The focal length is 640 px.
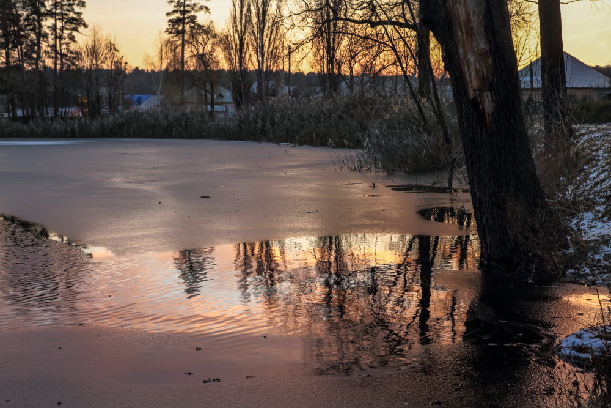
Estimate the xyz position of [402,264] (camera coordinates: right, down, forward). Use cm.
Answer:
(77, 48, 508)

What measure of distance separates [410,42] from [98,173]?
6.65 m

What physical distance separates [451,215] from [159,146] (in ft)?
56.0

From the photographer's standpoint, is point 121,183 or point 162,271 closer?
point 162,271

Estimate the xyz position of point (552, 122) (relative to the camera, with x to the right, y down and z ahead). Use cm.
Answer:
(290, -96, 754)

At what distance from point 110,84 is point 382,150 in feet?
147

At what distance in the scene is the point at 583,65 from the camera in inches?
2101

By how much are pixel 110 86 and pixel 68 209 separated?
4728 centimetres

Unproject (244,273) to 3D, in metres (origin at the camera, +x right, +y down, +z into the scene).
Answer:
(-0.46, 0.52, 4.80)

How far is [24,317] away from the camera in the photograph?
147 inches

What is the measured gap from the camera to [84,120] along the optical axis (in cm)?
3484

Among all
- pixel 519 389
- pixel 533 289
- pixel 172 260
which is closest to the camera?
pixel 519 389

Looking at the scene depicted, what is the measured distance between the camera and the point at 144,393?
8.86 ft

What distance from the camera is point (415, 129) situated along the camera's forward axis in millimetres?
11641

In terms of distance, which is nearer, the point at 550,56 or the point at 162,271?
the point at 162,271

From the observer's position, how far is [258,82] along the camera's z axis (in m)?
39.4

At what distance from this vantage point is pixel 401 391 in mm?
2711

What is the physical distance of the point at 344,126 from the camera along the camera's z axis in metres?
19.2

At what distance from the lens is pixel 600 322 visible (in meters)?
3.45

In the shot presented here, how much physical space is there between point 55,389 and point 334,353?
1.28 meters

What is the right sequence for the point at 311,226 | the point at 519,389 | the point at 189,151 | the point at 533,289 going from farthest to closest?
the point at 189,151, the point at 311,226, the point at 533,289, the point at 519,389

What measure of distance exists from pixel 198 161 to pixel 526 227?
39.3 feet

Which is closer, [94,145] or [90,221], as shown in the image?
[90,221]
